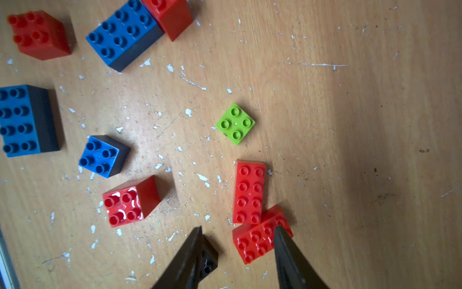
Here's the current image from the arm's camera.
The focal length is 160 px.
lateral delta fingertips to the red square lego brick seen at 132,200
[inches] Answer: Left: 3.7 in.
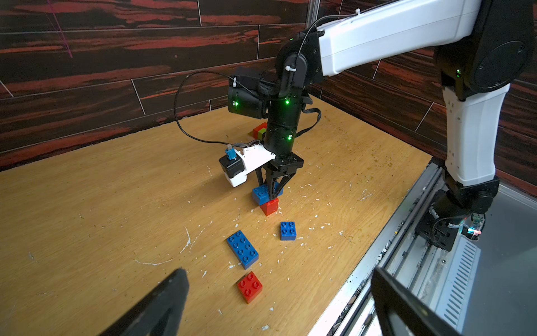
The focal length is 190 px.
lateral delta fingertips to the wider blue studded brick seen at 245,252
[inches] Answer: Left: 2.2 in.
